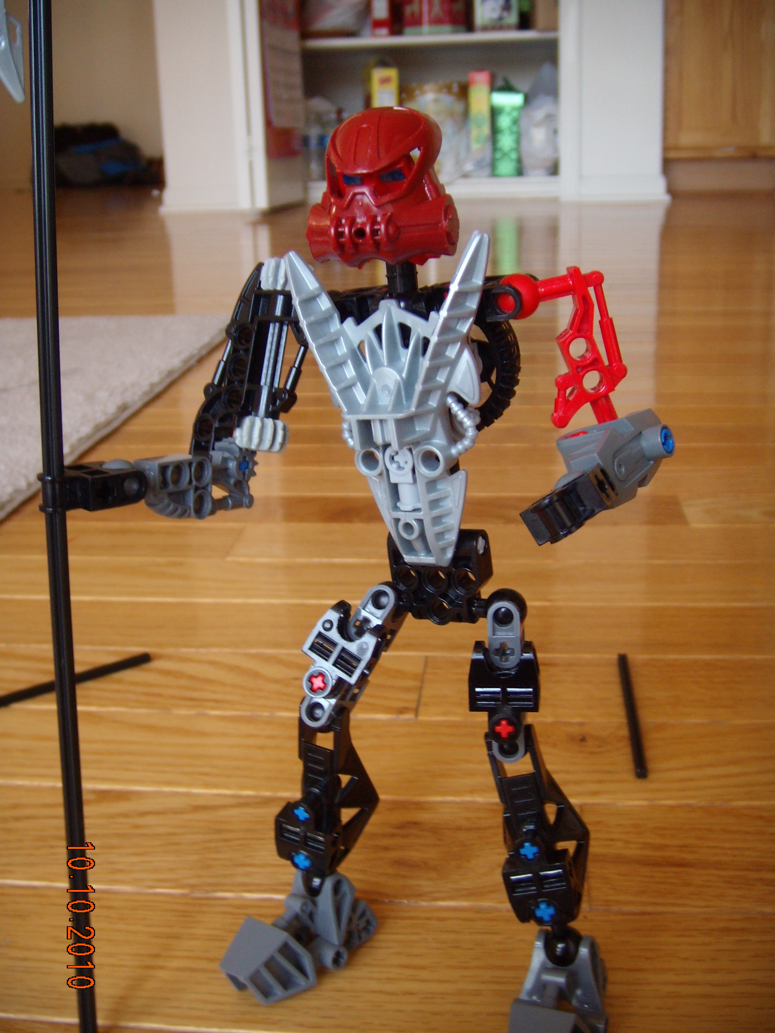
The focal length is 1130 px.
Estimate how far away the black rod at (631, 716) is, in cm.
44.2
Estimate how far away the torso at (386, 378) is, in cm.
26.5
